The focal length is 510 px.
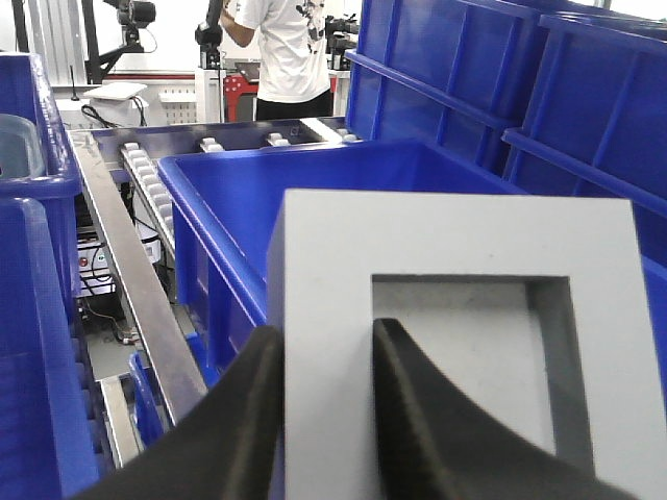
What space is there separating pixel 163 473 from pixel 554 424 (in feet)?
0.332

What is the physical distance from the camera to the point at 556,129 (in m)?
0.698

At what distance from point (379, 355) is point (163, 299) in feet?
1.624

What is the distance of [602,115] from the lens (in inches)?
24.99

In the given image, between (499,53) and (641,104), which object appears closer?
(641,104)

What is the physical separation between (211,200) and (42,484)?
0.963 feet

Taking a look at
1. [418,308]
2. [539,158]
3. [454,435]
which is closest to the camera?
[454,435]

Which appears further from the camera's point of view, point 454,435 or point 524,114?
point 524,114

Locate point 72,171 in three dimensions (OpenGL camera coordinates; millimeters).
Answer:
(-228, 51, -473)

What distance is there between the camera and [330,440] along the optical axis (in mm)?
105

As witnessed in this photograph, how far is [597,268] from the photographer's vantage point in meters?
0.128

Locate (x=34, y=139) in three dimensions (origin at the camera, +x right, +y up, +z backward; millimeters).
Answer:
(-322, 99, -580)

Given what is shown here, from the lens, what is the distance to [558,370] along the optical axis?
12.8cm

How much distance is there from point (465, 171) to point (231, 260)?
0.346 metres

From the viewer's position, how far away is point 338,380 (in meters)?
0.108

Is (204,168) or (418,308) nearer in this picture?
(418,308)

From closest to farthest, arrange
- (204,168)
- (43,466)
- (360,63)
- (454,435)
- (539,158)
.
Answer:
(454,435), (43,466), (204,168), (539,158), (360,63)

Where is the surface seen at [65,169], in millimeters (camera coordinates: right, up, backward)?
(-234, 52, -471)

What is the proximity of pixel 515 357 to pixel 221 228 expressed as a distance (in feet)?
1.040

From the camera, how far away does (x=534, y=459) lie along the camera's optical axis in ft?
0.215

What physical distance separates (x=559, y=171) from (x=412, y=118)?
1.143 feet

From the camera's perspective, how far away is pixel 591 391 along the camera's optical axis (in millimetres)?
120

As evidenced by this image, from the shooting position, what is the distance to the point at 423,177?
2.213ft
